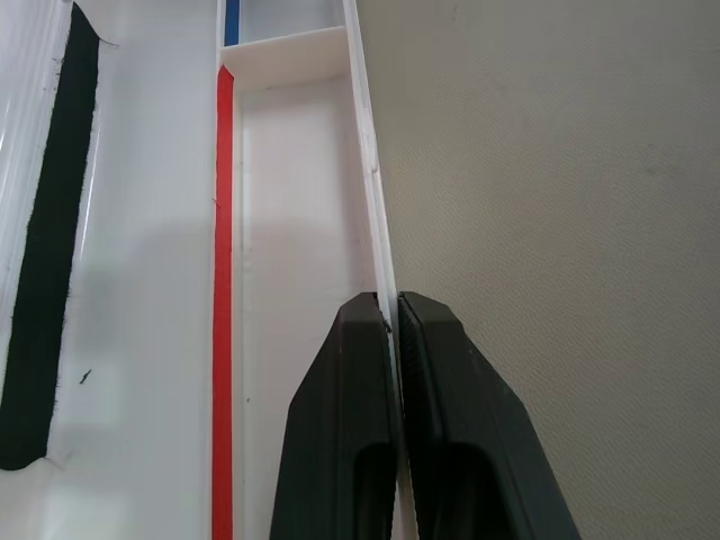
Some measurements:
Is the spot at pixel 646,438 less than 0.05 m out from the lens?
nope
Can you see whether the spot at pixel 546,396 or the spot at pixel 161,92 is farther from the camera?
spot at pixel 161,92
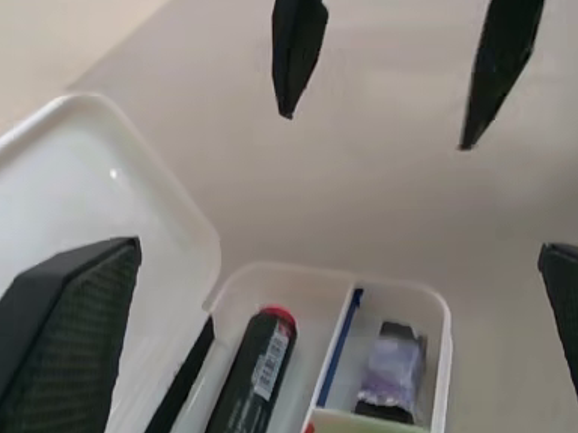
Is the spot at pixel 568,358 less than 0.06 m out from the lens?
nope
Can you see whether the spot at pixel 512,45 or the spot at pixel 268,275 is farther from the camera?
spot at pixel 268,275
